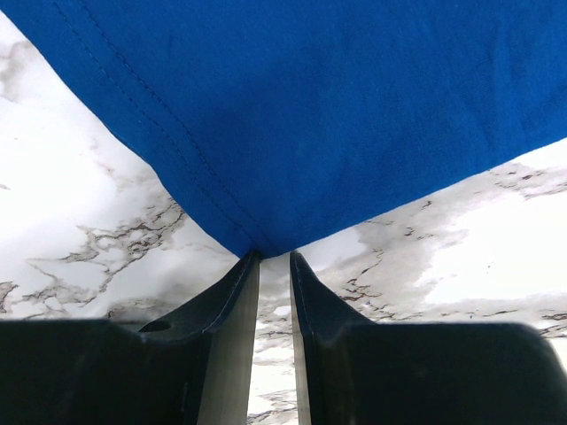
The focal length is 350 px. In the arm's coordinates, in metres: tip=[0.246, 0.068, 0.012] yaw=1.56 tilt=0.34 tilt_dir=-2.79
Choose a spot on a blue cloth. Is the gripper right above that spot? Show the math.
Blue cloth: at (290, 119)
Going straight down, the gripper lands at: (271, 258)
Error right in the image: about 0.008 m
Error up in the image: about 0.061 m
Image right, in the arm's axes = (cos(yaw), sin(yaw)) = (cos(1.56), sin(1.56)) = (0.011, 1.000)
Image up, in the arm's axes = (-sin(yaw), cos(yaw)) = (-1.000, 0.011)
Move = error right * image right + error up * image up = 0.008 * (0.011, 1.000) + 0.061 * (-1.000, 0.011) = (-0.061, 0.009) m
Target = tip + move = (0.246, 0.068) + (-0.061, 0.009) = (0.185, 0.077) m
Length of the move = sqrt((-0.061)^2 + 0.009^2) = 0.062 m
Lined up (within 0.02 m)? 0.062 >= 0.02, so no
